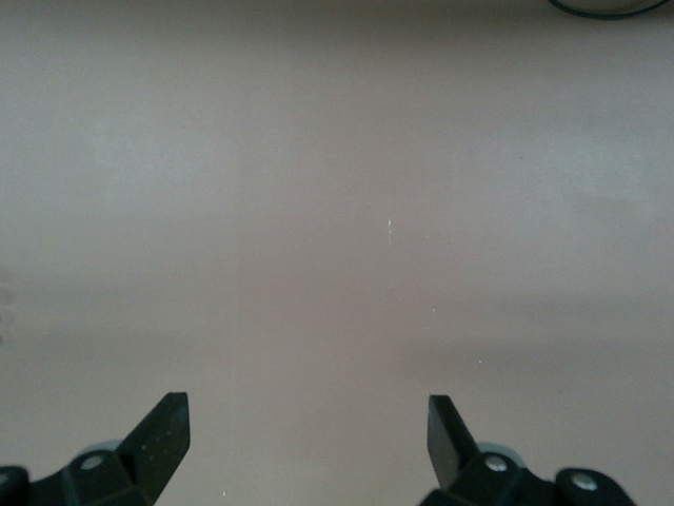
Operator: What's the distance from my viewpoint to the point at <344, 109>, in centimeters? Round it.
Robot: 54 centimeters.
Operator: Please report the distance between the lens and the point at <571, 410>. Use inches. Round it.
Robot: 23 inches.
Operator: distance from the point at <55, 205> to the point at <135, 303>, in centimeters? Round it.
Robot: 17 centimeters.
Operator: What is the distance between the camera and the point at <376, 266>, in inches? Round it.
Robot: 22 inches.
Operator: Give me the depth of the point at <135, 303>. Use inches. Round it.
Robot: 23 inches.
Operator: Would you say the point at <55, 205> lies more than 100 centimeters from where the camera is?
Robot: Nope.
